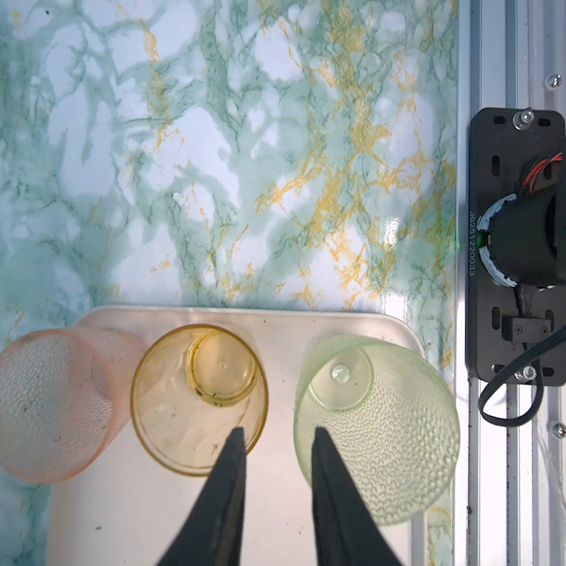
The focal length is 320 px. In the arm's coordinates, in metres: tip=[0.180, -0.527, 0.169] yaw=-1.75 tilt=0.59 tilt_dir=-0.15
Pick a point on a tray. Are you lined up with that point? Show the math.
Tray: at (147, 514)
Spot straight below the gripper: (277, 359)
Gap right in the picture ≈ -0.097 m
Gap up in the picture ≈ -0.107 m
Picture right, in the arm's axes = (cos(yaw), sin(yaw)) = (cos(-1.75), sin(-1.75)) = (-0.178, -0.984)
Picture up, in the arm's axes = (-sin(yaw), cos(yaw)) = (0.984, -0.178)
Move = gap right * picture right + gap up * picture up = -0.097 * (-0.178, -0.984) + (-0.107) * (0.984, -0.178) = (-0.088, 0.114) m
New position = tip + move = (0.180, -0.527) + (-0.088, 0.114) = (0.092, -0.413) m
Distance to move = sqrt((-0.088)^2 + 0.114^2) = 0.144 m
Lined up (within 0.02 m)? 0.144 >= 0.02, so no
